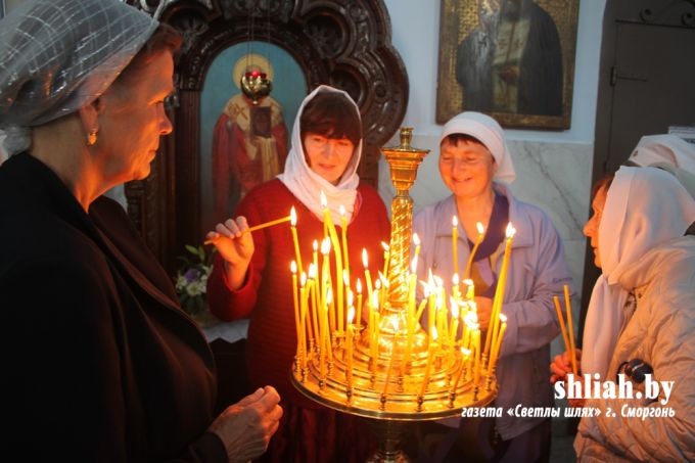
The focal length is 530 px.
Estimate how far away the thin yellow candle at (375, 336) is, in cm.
122.9
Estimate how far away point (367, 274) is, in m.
1.254
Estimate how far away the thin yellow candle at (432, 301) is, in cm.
125.6
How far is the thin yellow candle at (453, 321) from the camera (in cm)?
122.1
